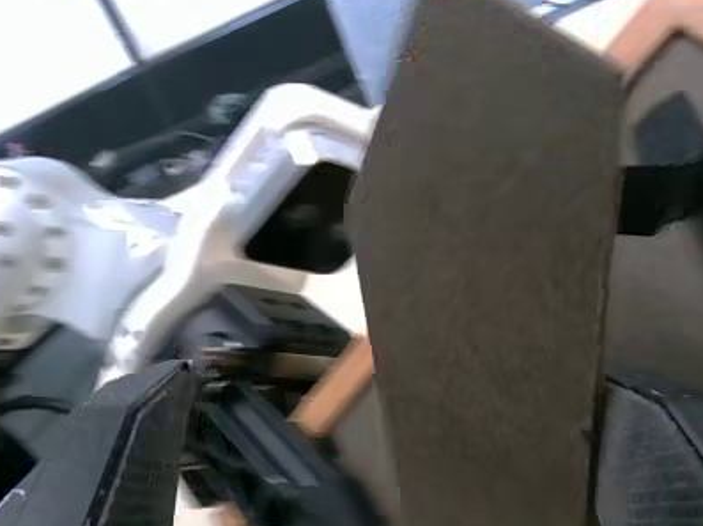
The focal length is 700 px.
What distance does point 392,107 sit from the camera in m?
0.103

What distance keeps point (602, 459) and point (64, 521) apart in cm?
6.6

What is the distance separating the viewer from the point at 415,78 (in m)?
0.100

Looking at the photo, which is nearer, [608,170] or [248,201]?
[608,170]

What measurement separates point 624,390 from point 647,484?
1.2cm

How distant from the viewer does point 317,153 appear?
20.9cm

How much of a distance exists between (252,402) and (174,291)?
0.045m

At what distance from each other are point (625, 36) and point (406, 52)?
0.074m

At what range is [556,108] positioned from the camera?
0.299 ft

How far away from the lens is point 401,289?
0.110m

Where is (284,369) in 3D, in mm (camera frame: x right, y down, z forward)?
(-19, 31, 200)

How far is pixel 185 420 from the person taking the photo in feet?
0.306

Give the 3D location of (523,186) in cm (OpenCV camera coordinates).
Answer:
(2.3, -1.0, 9.5)

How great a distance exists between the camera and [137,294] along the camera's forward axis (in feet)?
0.761

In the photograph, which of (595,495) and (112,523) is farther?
(595,495)

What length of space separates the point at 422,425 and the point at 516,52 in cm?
6.0

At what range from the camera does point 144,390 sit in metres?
0.084

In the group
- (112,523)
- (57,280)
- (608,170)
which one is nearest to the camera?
(112,523)

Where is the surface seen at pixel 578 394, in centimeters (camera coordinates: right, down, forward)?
(3.1, 1.8, 9.7)

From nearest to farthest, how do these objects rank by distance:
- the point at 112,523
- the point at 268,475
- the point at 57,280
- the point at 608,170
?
the point at 112,523
the point at 608,170
the point at 268,475
the point at 57,280

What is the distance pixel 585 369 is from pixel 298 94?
145mm

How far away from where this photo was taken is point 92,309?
0.792 ft

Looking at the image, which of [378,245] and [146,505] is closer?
[146,505]
